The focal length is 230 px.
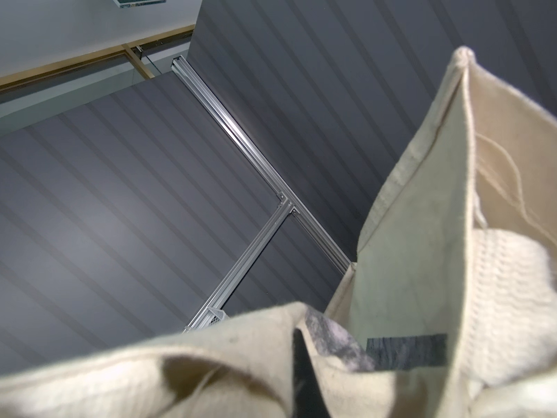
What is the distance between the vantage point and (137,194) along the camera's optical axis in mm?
510

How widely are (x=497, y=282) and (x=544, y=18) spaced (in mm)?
441

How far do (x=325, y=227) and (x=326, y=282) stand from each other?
16.9 cm

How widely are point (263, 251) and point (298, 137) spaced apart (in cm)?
30.5

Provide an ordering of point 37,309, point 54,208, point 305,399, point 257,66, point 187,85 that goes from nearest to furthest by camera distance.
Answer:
point 305,399 → point 37,309 → point 54,208 → point 257,66 → point 187,85

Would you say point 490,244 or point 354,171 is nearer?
point 490,244

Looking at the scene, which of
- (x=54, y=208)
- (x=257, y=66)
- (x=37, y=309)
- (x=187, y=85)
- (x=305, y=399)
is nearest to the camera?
(x=305, y=399)

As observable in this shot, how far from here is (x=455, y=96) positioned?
0.263 ft

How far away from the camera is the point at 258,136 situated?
0.68 metres

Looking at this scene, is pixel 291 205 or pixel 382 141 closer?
pixel 382 141

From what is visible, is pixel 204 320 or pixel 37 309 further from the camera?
pixel 204 320

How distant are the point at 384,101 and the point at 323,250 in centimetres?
47.2

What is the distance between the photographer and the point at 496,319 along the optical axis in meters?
0.07

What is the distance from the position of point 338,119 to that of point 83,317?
0.61 metres

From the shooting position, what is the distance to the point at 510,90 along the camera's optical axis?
8.0 cm

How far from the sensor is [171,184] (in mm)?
557

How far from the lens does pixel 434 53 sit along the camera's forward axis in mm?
372

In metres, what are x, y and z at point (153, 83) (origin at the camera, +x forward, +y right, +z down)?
(0.598, -0.316, -0.296)

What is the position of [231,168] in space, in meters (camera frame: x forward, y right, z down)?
(0.666, -0.132, -0.108)

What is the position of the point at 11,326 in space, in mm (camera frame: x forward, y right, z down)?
(365, -406, 167)

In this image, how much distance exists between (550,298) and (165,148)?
636 mm

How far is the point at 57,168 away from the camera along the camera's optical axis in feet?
1.46

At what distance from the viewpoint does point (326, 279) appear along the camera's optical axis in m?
0.76
